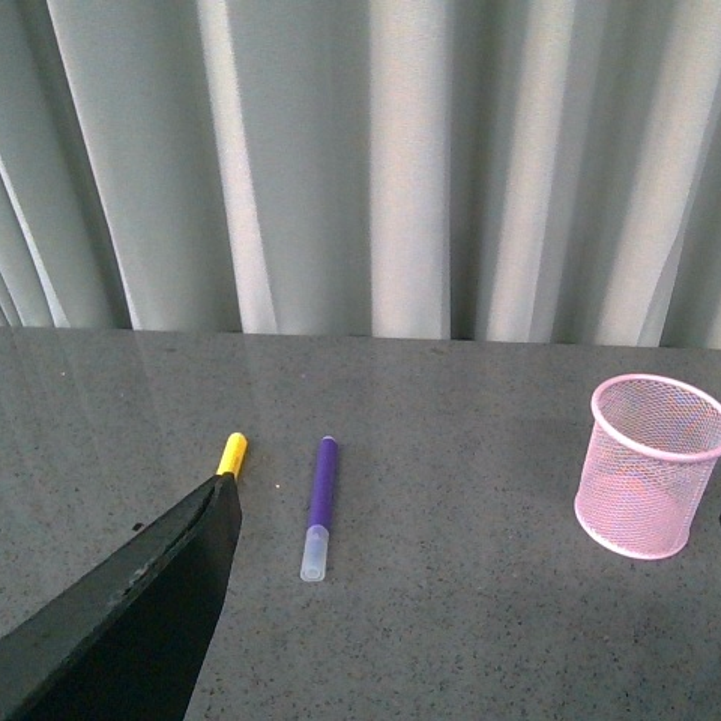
longest extent of the pink cup = 0.125 meters
lens-to-pink cup distance = 0.427 meters
the purple pen at pixel (320, 506) ↔ the pink cup at pixel (661, 431) distance = 0.250 meters
